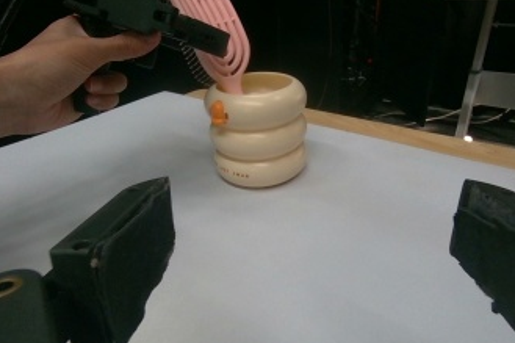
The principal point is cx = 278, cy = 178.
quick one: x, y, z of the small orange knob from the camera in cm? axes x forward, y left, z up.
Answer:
(31.1, 5.6, 6.2)
